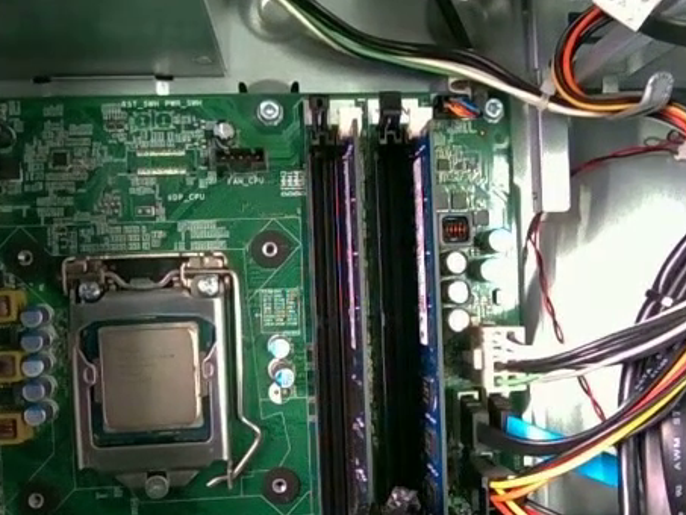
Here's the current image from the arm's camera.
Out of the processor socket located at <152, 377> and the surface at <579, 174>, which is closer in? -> It's the processor socket located at <152, 377>.
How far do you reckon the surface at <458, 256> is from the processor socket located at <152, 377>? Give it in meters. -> Around 0.100 meters, point to point.
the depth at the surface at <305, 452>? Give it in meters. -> That's 0.189 meters.
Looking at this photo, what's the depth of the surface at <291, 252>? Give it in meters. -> Around 0.192 meters.
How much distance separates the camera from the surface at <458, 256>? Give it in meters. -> It's roughly 0.185 meters from the lens.
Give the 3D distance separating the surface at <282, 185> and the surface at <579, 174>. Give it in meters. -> About 0.107 meters, straight-line.
